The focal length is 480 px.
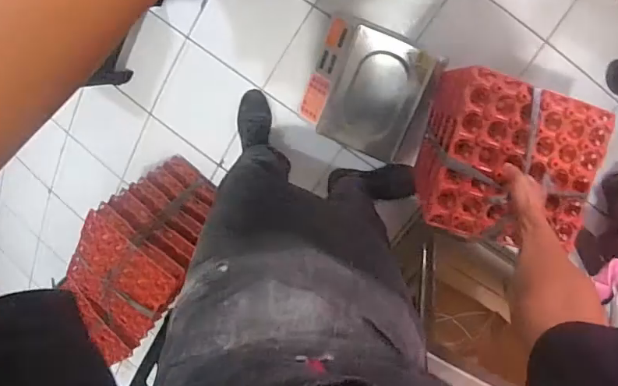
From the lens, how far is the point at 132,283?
1178 mm

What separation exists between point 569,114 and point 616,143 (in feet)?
2.26

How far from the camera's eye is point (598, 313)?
378 mm

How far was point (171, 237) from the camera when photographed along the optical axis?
124.9 cm

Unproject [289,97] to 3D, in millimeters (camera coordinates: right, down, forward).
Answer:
(-59, -277, 1380)

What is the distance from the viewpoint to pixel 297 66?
1356 mm

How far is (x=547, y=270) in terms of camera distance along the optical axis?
1.547ft

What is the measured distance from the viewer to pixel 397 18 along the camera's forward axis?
1243mm

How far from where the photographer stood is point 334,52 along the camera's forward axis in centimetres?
126.3

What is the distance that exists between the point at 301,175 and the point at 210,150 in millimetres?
345

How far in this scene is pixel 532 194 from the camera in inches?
25.48

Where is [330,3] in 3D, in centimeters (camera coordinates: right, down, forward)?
(5.2, -53.3, 128.3)

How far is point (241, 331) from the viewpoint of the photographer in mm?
464

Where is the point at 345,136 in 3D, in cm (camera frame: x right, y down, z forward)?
(10.1, -15.8, 132.9)
